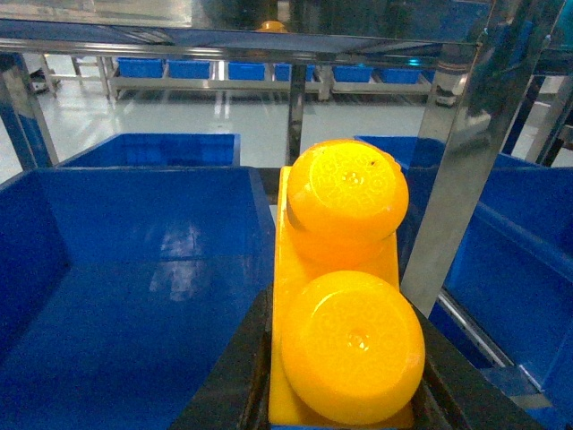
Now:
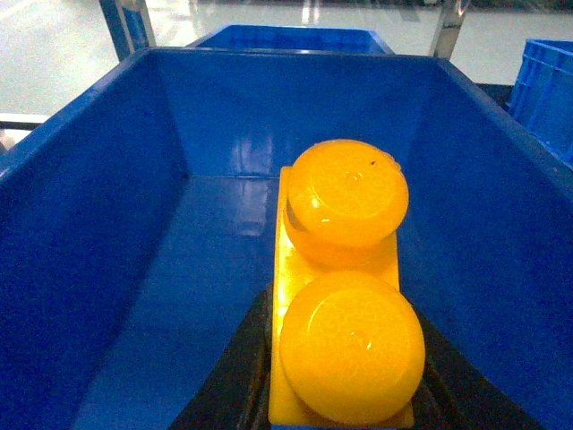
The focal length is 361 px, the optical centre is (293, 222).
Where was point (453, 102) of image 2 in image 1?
[251, 197]
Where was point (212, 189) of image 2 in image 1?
[89, 272]
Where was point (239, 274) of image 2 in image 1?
[101, 337]
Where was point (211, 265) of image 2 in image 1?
[78, 333]
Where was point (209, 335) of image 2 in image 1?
[66, 386]
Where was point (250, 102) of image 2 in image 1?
[115, 204]
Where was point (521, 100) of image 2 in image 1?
hidden
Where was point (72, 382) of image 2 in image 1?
out of view
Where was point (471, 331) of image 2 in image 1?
hidden
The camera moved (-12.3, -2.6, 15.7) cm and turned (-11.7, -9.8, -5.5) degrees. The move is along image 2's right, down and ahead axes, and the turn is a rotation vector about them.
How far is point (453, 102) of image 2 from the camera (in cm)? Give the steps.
Same point in image 1: (251, 197)
Lens distortion: small
Without the rotation = (251, 197) rotated by (11.7, 9.8, 5.5) degrees = (319, 120)
Disparity in x = 319 − 453 = -134 px
Pixels from centre = 319 − 293 = 26 px
Depth = (focal length × move right − pixels from centre × move ahead) / disparity = (361 × (-12.3) − 26 × 15.7) / (-134) = (-4440.3 − 408.2) / (-134) = -4848.5 / (-134) = 36.2 cm
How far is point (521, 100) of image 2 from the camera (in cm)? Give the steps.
Same point in image 1: hidden, so can't triangulate
Depth ≈ 77.8 cm
